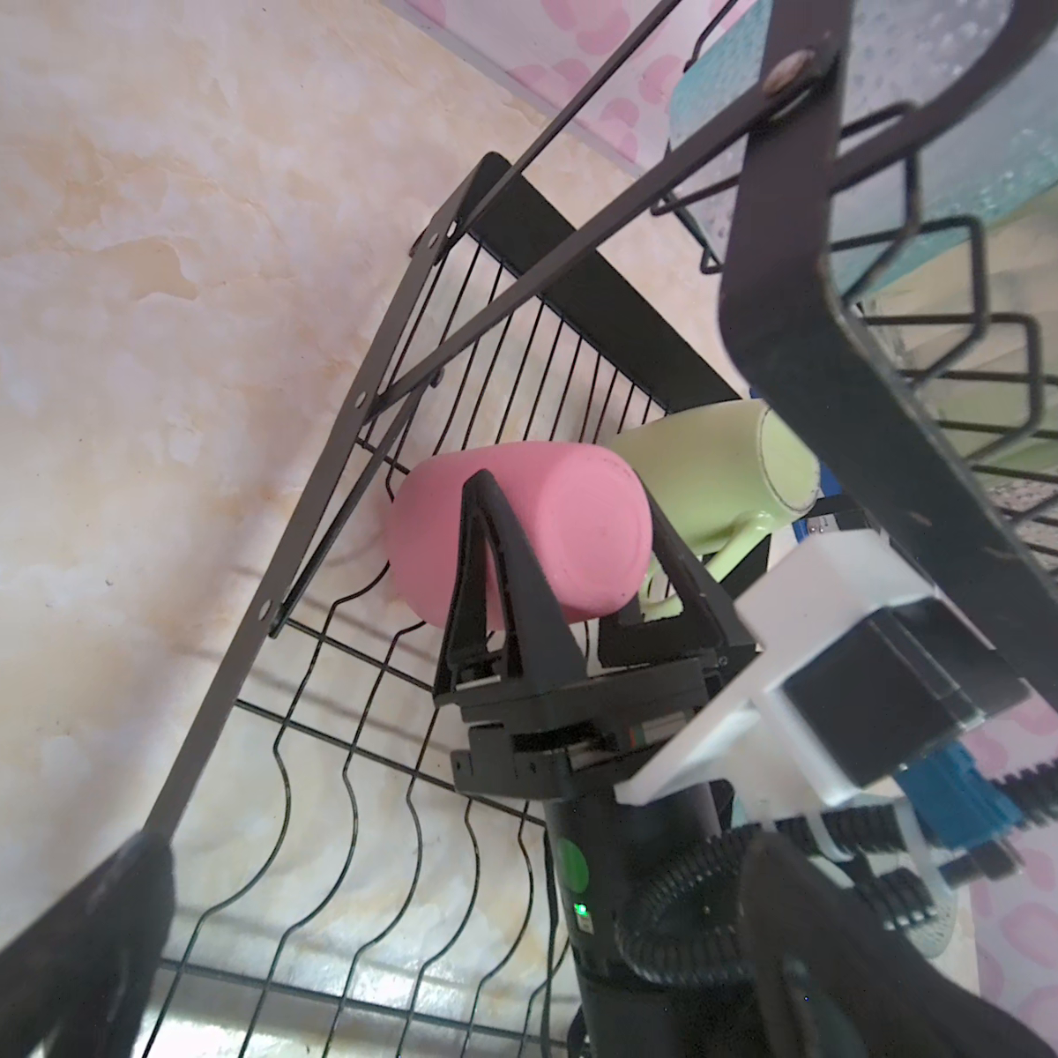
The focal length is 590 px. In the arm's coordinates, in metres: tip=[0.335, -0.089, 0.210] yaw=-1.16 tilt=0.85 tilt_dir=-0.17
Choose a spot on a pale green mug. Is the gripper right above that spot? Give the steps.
Pale green mug: pixel (699, 477)
Where the gripper would land: (201, 741)
Offset right in the picture ≈ 0.222 m
Offset up in the picture ≈ 0.121 m
Picture right, in the arm's axes = (cos(yaw), sin(yaw)) = (cos(-1.16), sin(-1.16)) = (0.399, -0.917)
Picture up, in the arm's axes = (-sin(yaw), cos(yaw)) = (0.917, 0.399)
Move = offset right * picture right + offset up * picture up = 0.222 * (0.399, -0.917) + 0.121 * (0.917, 0.399) = (0.200, -0.155) m
Target = tip + move = (0.335, -0.089) + (0.200, -0.155) = (0.535, -0.244) m
Length of the move = sqrt(0.200^2 + (-0.155)^2) = 0.253 m
Lined up (within 0.02 m)? 0.253 >= 0.02, so no
